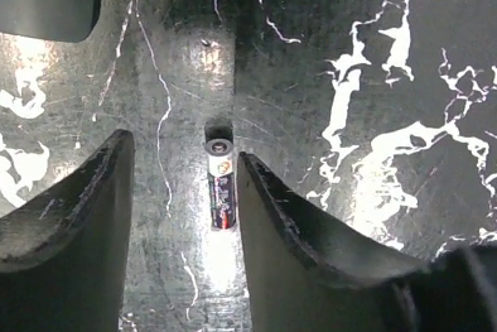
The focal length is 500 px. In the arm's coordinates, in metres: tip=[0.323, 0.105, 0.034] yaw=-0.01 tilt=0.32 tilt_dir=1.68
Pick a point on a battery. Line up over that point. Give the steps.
Battery: at (218, 149)
Where the gripper would land: (187, 116)
Error right in the picture ≈ 0.011 m
Error up in the picture ≈ -0.012 m
Picture right, in the arm's axes = (cos(yaw), sin(yaw)) = (cos(-0.01), sin(-0.01)) = (1.000, -0.010)
Picture up, in the arm's axes = (-sin(yaw), cos(yaw)) = (0.010, 1.000)
Move = error right × picture right + error up × picture up = 0.011 × (1.000, -0.010) + (-0.012) × (0.010, 1.000) = (0.011, -0.012) m
Target = tip + move = (0.323, 0.105) + (0.011, -0.012) = (0.334, 0.093) m
Length of the move = √(0.011² + (-0.012)²) = 0.016 m
Lined up to begin with (within 0.02 m)? 0.016 < 0.02, so yes
